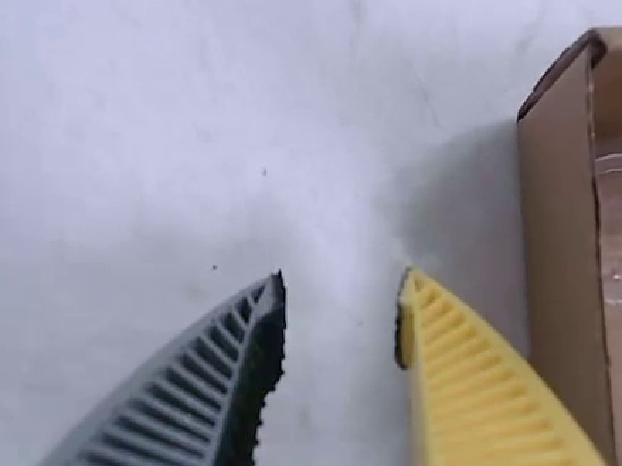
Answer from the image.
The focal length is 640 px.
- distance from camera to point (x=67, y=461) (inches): 3.4
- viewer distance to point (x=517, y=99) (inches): 6.2
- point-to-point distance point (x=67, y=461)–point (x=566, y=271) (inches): 3.6
